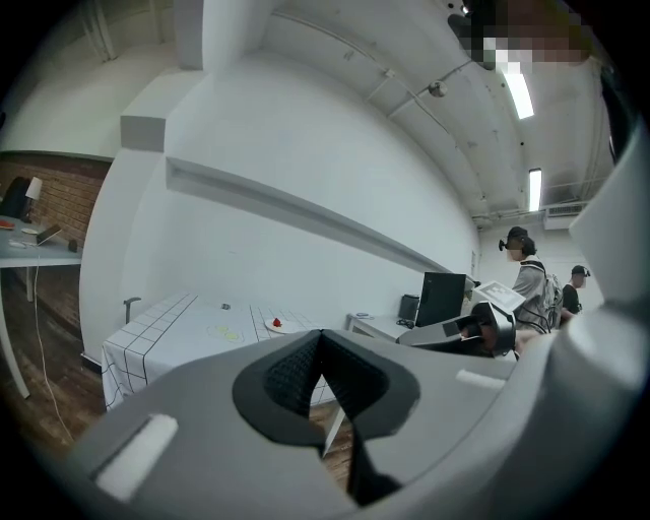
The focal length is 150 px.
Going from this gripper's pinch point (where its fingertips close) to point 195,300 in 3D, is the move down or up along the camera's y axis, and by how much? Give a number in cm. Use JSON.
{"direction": "down", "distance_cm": 15.3}

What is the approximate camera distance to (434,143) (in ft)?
5.24

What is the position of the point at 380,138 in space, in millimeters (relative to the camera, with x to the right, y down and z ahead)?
(557, -1228, 1271)

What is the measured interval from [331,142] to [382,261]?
111.0 cm

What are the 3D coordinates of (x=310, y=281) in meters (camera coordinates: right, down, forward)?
(-0.106, 0.159, 1.061)

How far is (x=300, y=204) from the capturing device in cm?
97.2

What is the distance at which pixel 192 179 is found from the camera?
0.69 meters

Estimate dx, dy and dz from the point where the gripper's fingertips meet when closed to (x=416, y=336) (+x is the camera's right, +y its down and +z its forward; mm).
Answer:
(100, 38, 44)

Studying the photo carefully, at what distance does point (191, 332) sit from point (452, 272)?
9.751 ft

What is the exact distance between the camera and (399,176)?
1382 millimetres

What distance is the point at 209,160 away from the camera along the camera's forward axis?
62.2 cm

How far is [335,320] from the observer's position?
115.9 centimetres

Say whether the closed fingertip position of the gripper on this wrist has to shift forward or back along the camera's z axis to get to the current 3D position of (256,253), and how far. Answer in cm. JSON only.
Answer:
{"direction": "forward", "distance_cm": 78.3}

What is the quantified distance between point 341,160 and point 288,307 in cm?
112.3

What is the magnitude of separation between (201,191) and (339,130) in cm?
111.4

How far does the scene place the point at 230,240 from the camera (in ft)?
2.69

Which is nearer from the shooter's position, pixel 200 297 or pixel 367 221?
pixel 200 297

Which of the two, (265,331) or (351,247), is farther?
(351,247)

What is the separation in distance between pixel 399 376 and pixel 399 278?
1.68m

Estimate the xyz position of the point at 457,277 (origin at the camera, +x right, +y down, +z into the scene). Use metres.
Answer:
(0.942, 0.133, 0.892)

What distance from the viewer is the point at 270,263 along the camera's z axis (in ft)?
3.07

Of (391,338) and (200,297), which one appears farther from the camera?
(391,338)

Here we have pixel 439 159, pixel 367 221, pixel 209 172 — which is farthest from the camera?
pixel 439 159

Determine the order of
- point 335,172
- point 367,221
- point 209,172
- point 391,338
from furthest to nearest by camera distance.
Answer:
point 367,221, point 335,172, point 391,338, point 209,172

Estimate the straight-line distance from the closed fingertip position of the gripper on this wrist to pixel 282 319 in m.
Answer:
0.74

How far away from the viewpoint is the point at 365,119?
1.18m

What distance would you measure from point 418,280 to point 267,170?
6.417ft
